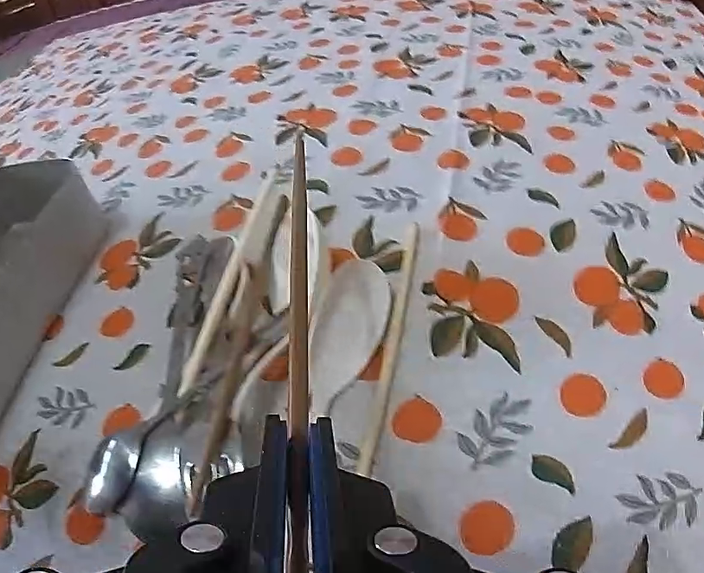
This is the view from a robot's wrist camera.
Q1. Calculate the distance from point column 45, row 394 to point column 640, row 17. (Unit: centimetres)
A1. around 65.1 centimetres

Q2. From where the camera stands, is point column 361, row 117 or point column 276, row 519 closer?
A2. point column 276, row 519

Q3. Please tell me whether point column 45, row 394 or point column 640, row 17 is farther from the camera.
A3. point column 640, row 17

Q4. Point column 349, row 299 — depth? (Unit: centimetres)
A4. around 25.6 centimetres

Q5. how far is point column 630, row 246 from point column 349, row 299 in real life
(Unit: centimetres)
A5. around 15.6 centimetres

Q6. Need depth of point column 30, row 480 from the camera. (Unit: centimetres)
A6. around 21.2 centimetres

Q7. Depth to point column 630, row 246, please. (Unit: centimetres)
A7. around 26.2 centimetres

